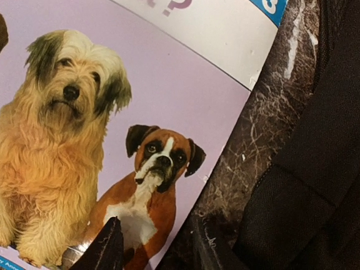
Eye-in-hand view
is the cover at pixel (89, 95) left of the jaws Yes.
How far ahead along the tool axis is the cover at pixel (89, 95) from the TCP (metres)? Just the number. 0.017
